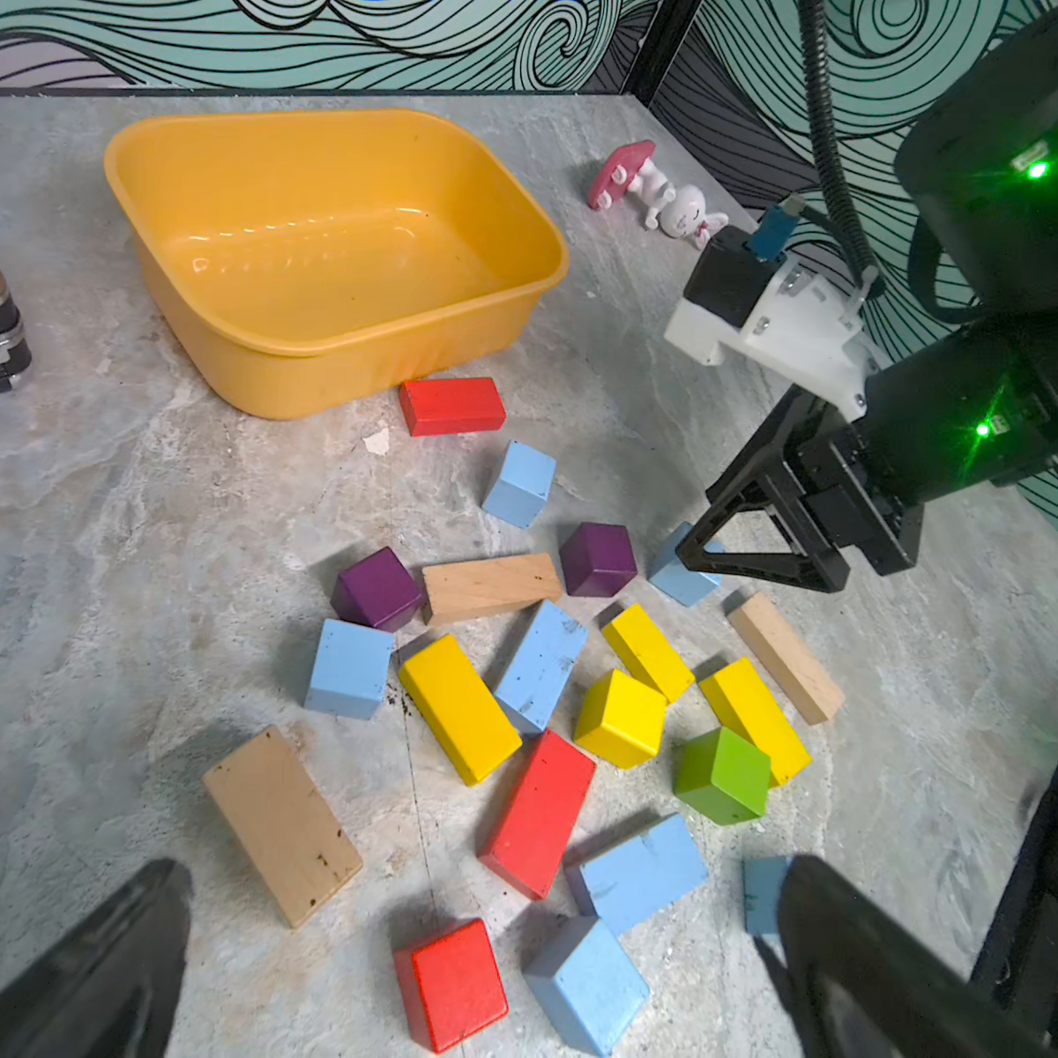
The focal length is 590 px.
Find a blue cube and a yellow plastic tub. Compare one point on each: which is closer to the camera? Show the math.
Blue cube: pixel (591, 989), depth ≈ 21.8 cm
Yellow plastic tub: pixel (349, 251), depth ≈ 40.7 cm
Compare the depths: 21.8 < 40.7
Closer to the camera: blue cube
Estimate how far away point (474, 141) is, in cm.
41.3
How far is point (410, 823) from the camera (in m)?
0.253
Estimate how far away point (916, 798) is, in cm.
35.0
